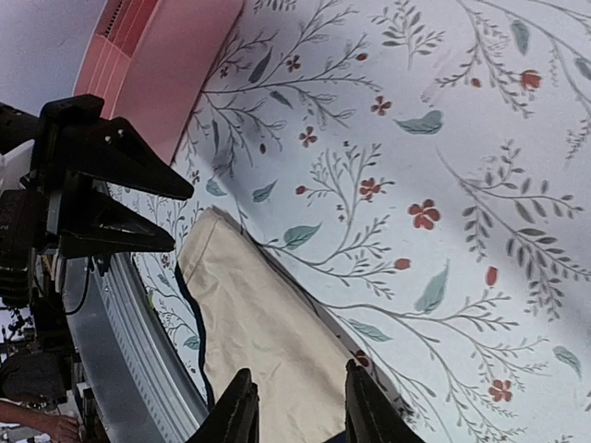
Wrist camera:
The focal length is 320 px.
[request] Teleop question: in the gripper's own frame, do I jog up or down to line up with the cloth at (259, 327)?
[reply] Down.
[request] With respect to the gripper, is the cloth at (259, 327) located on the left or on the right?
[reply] Left.
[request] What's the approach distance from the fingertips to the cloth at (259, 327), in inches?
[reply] 3.9 in.
